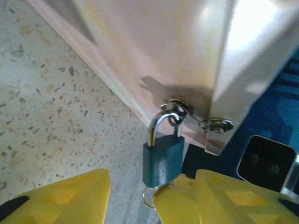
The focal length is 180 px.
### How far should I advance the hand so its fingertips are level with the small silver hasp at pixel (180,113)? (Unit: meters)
Approx. 0.009 m.

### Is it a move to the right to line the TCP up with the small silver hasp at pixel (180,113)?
yep

